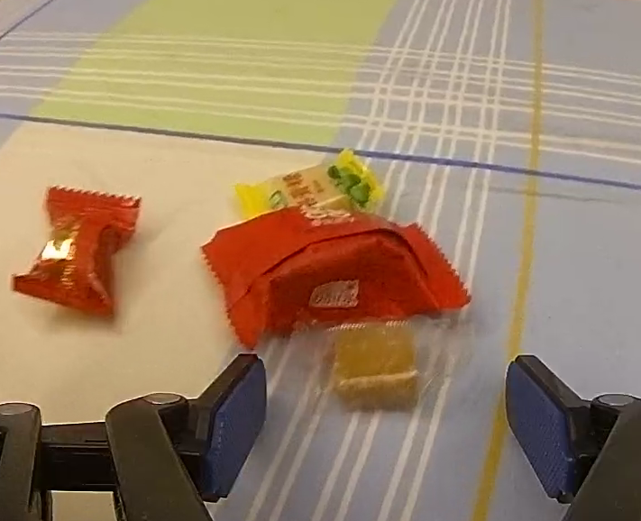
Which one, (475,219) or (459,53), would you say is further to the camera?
(459,53)

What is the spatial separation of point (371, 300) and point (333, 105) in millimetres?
116

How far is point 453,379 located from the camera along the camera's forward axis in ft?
0.568

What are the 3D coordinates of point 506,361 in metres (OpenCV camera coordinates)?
(0.049, 0.028, 0.175)

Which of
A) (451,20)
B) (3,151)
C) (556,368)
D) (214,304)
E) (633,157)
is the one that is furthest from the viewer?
(451,20)

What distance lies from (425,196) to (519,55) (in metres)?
0.110

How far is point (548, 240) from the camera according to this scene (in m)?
0.205

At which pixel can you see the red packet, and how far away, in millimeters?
(328,274), 180 millimeters

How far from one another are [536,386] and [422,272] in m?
0.071

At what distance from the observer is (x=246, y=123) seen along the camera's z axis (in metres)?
0.267

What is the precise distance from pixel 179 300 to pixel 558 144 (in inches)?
5.79

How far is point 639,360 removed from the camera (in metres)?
0.169

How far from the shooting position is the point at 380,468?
15.7 centimetres

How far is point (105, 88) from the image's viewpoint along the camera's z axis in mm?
301

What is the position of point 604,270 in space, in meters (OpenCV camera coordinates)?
(0.086, 0.004, 0.193)

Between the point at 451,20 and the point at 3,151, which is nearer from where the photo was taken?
the point at 3,151

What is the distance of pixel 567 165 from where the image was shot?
23.1 cm

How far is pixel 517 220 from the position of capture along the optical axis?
21.3cm
